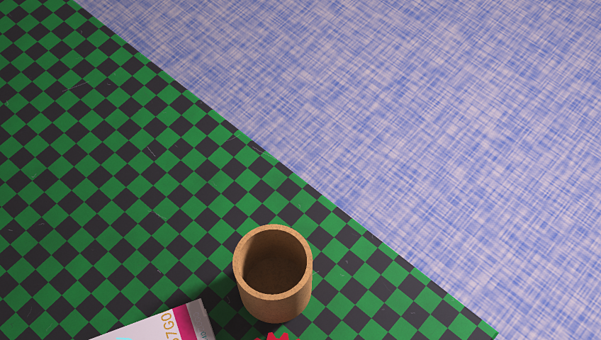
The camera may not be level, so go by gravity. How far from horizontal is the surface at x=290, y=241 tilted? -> 90 deg
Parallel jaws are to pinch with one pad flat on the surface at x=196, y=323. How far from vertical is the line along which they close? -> 0 deg
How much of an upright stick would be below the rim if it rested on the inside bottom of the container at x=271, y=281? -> 0.055 m
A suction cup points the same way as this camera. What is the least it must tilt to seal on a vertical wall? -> 63 deg
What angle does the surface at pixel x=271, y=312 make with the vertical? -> 0 deg
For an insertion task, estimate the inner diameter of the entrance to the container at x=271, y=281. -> 0.047 m
